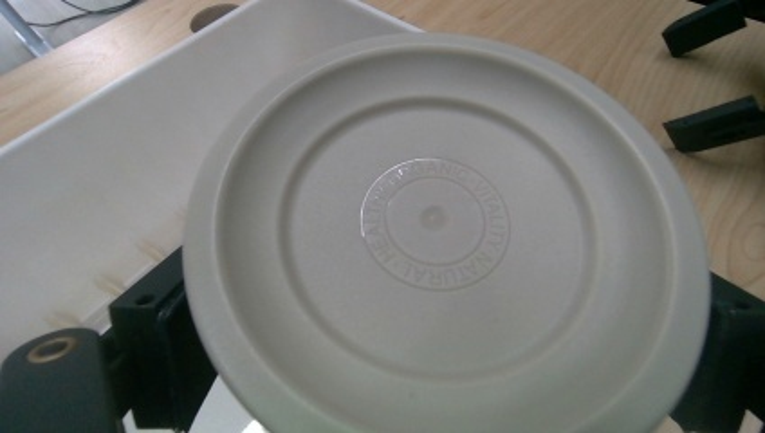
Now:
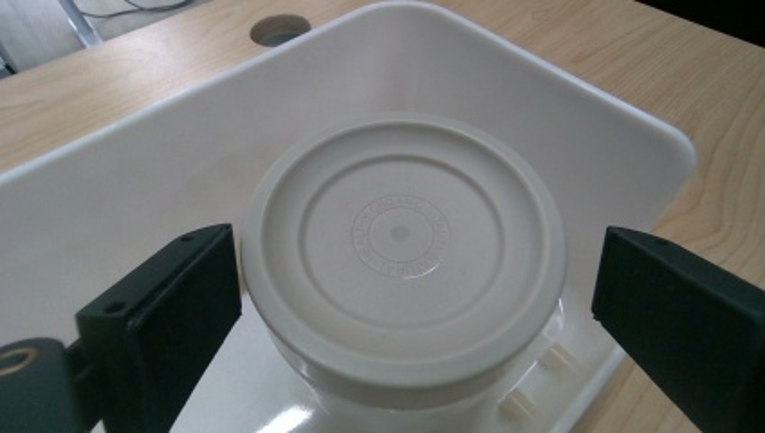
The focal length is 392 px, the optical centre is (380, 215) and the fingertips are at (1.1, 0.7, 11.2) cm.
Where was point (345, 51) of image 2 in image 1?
[255, 31]
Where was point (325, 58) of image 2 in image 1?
[239, 38]
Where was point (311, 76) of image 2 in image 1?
[229, 54]
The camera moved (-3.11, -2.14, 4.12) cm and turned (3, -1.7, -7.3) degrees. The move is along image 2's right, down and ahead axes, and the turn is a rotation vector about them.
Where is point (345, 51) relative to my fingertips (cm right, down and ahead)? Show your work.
Match in image 1: (255, 31)
Lens distortion: small
With the camera's turn undone = (255, 31) rotated by (-3, 1.7, 7.3) degrees = (293, 44)
Disparity in x = 293 − 345 = -52 px
Pixels from centre = 293 − 380 = -87 px
Depth = (focal length × move right − pixels from centre × move ahead) / disparity = (392 × (-3.11) − (-87) × 4.12) / (-52) = (-1219.12 − (-358.44)) / (-52) = -860.68 / (-52) = 16.6 cm
Right of the camera = (x − centre x) × depth / focal length = (345 − 380) × 16.6 / 392 = -1.5 cm
Down from the camera = (y − centre y) × depth / focal length = (51 − 215) × 16.6 / 392 = -6.9 cm
Offset = (right, down, depth) − fingertips = (-1.5, -6.9, 16.6) − (1.1, 0.7, 11.2) = (-2.6, -7.6, 5.4) cm
Between the fingers? no
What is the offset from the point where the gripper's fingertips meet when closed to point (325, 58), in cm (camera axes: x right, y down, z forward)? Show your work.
Match in image 1: (239, 38)
Lens distortion: small
With the camera's turn undone = (239, 38) rotated by (-3, 1.7, 7.3) degrees = (276, 49)
Disparity in x = 276 − 325 = -49 px
Pixels from centre = 276 − 380 = -104 px
Depth = (focal length × move right − pixels from centre × move ahead) / disparity = (392 × (-3.11) − (-104) × 4.12) / (-49) = (-1219.12 − (-428.48)) / (-49) = -790.64 / (-49) = 16.1 cm
Right of the camera = (x − centre x) × depth / focal length = (325 − 380) × 16.1 / 392 = -2.3 cm
Down from the camera = (y − centre y) × depth / focal length = (58 − 215) × 16.1 / 392 = -6.4 cm
Offset = (right, down, depth) − fingertips = (-2.3, -6.4, 16.1) − (1.1, 0.7, 11.2) = (-3.4, -7.1, 4.9) cm
Between the fingers? no
